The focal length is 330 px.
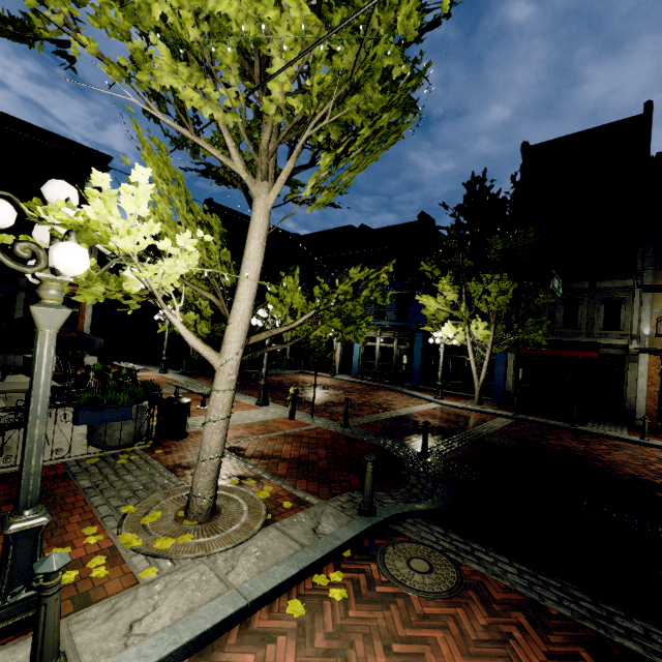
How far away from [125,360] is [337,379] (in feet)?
47.4

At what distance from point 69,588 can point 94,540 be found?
688mm

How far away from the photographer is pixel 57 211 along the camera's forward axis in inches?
94.5

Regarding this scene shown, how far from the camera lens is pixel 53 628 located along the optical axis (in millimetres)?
2277

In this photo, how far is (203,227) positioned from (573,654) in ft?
20.5

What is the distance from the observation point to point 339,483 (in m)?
5.96

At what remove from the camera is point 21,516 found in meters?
2.72

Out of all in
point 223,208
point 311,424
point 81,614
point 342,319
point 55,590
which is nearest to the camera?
point 55,590

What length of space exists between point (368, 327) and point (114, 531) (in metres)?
4.44

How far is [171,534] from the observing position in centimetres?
404

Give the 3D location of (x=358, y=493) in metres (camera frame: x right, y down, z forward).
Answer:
(0.46, 2.75, 5.59)

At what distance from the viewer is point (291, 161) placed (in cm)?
371

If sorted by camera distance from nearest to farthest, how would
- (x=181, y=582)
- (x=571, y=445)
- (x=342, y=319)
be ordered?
(x=181, y=582), (x=342, y=319), (x=571, y=445)

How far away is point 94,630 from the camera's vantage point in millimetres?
2713

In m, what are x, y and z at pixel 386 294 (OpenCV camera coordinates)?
(0.89, -0.59, 5.32)

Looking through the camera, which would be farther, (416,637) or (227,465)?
(227,465)

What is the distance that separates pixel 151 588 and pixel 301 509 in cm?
219

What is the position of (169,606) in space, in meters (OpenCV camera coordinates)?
(-1.47, 2.50, 3.01)

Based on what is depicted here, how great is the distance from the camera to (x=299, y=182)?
599 centimetres

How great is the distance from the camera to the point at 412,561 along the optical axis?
414 cm

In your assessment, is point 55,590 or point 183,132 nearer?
point 55,590

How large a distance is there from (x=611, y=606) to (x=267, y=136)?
6460mm

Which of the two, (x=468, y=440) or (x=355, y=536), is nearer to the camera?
(x=355, y=536)
